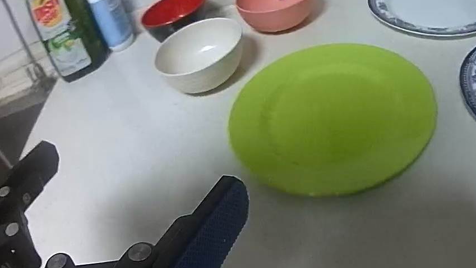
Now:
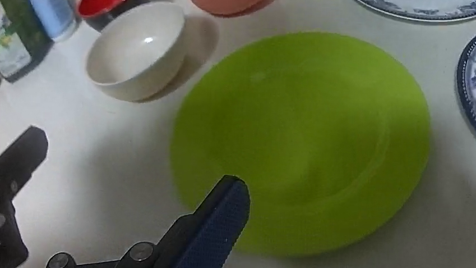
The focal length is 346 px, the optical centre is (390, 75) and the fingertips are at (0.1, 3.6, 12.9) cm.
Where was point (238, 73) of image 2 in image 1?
[282, 74]
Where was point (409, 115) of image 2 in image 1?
[419, 100]
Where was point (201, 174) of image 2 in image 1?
[253, 149]
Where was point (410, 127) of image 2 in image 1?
[420, 108]
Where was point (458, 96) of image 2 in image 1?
[461, 90]
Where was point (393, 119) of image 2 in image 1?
[407, 104]
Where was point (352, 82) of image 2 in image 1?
[375, 80]
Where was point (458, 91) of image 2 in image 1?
[461, 86]
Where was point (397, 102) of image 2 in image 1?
[410, 92]
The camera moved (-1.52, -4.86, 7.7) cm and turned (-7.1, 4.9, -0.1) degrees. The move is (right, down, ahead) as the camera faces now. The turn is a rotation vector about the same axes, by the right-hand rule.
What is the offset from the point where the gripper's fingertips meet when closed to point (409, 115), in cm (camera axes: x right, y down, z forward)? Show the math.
In image 1: (419, 100)
Lens distortion: small
Corrected for the turn = (419, 100) rotated by (7.1, -4.9, 0.1) degrees = (389, 57)
Disparity in y = 57 − 115 = -58 px
Pixels from centre = 57 − 75 = -18 px
Depth = (focal length × move down − pixels from centre × move ahead) / disparity = (346 × (-4.86) − (-18) × 7.7) / (-58) = (-1681.56 − (-138.6)) / (-58) = -1542.96 / (-58) = 26.6 cm
Right of the camera = (x − centre x) × depth / focal length = (409 − 390) × 26.6 / 346 = 1.5 cm
Down from the camera = (y − centre y) × depth / focal length = (115 − 75) × 26.6 / 346 = 3.1 cm
Offset = (right, down, depth) − fingertips = (1.5, 3.1, 26.6) − (0.1, 3.6, 12.9) = (1.4, -0.5, 13.7) cm
Between the fingers? no
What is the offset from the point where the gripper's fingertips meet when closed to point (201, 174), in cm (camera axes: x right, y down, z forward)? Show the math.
In image 1: (253, 149)
Lens distortion: too large to triangulate
Estimated depth ≈ 22.3 cm
Right of the camera ≈ -14.1 cm
Down from the camera ≈ 7.4 cm
Offset = (right, down, depth) − fingertips = (-14.1, 7.4, 22.3) − (0.1, 3.6, 12.9) = (-14.2, 3.8, 9.4) cm
Between the fingers? no
